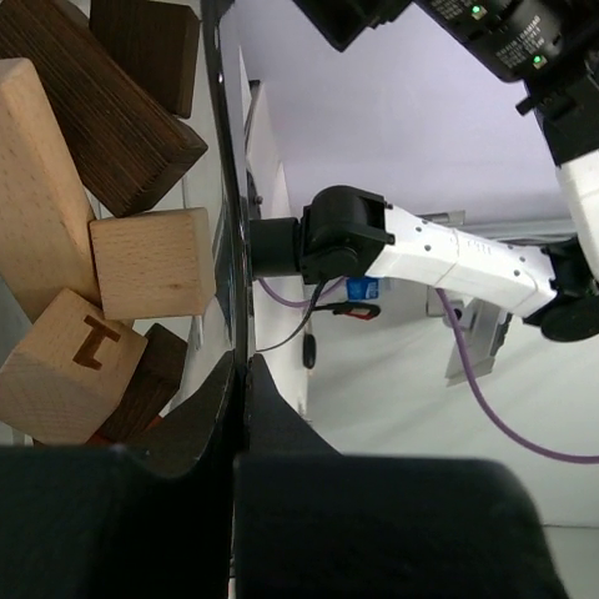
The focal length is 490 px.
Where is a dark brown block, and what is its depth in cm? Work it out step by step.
Position in the image: (149, 36)
Edges: (108, 52), (196, 62)
Size in the image = √((196 - 108)² + (62 - 52)²) = 89 px
Physical size ≈ 2.5 cm
Depth = focal length · physical size / size in the image = 490 · 2.5 / 89 = 13.8 cm
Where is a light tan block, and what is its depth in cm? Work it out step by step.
Position in the image: (60, 383)
Edges: (29, 434), (103, 318)
Size in the image = √((103 - 29)² + (434 - 318)²) = 138 px
Physical size ≈ 3.9 cm
Depth = focal length · physical size / size in the image = 490 · 3.9 / 138 = 13.8 cm
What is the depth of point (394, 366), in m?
1.16
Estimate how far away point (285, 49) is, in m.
0.63
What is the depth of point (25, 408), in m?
0.14
